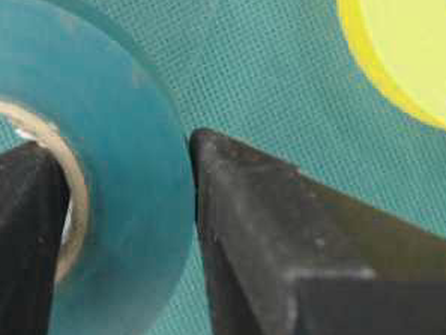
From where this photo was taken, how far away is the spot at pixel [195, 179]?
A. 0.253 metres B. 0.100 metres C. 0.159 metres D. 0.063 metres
C
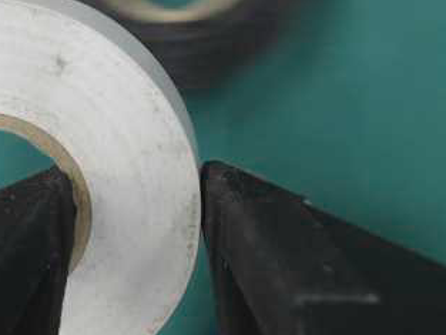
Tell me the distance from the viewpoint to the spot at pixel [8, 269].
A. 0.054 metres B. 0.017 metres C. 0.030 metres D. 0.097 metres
D
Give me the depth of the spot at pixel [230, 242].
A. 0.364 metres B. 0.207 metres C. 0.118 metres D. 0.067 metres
C
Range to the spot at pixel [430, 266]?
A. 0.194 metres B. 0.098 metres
B
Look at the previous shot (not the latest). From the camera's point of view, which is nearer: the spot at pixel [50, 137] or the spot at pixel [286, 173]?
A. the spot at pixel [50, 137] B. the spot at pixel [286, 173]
B
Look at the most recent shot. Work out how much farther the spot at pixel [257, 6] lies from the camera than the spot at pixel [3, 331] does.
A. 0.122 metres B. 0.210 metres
A
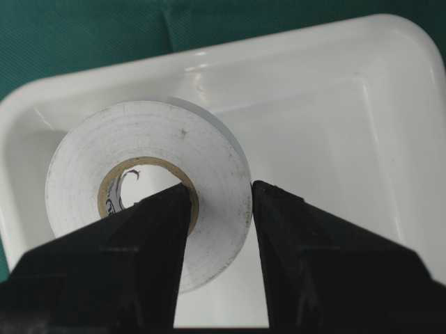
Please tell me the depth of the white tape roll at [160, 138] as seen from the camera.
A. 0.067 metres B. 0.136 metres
B
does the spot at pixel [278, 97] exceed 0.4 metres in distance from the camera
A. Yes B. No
B
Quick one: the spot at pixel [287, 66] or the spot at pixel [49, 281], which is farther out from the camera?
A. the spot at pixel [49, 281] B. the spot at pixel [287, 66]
B
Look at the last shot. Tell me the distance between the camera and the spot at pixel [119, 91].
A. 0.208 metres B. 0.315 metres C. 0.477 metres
A
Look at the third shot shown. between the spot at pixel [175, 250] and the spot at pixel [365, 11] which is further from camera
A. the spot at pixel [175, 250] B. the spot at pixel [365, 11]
B
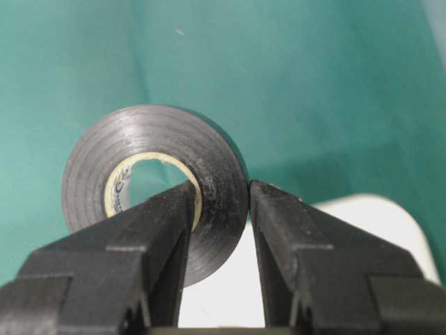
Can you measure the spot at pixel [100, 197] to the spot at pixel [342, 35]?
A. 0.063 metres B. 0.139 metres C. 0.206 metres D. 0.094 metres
C
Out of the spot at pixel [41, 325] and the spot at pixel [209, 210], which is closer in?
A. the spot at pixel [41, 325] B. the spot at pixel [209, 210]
A
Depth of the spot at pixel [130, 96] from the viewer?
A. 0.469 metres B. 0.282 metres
B
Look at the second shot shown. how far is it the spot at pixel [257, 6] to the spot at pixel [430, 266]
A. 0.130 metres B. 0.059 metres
A
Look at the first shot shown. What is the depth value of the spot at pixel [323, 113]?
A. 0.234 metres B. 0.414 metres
A
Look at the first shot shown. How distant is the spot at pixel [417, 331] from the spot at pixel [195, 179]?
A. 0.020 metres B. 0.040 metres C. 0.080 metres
C
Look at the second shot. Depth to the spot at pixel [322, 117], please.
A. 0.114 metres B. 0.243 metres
B
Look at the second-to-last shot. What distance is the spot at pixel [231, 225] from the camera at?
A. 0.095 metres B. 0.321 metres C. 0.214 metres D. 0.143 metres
D
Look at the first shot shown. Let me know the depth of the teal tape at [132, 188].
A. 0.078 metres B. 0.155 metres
B
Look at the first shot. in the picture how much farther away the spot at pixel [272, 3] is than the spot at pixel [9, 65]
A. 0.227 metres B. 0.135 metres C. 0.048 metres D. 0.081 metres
D
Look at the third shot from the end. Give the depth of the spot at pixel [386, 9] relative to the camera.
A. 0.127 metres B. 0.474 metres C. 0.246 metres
C
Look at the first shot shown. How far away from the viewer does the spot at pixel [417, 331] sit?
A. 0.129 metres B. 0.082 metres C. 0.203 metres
B
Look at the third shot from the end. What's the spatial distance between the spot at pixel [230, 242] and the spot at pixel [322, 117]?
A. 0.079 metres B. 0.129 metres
B
